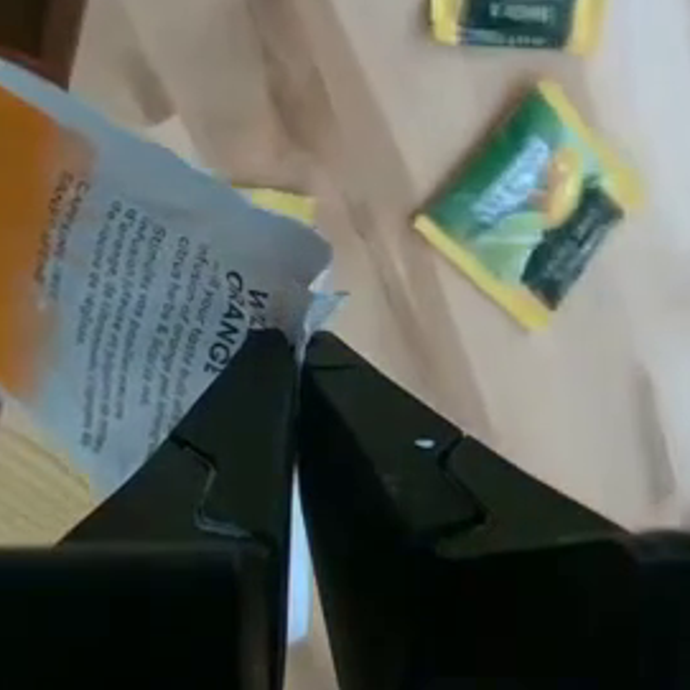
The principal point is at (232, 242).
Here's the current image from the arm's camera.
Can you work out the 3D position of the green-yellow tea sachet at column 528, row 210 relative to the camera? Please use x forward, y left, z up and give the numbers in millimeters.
(285, -103, 9)
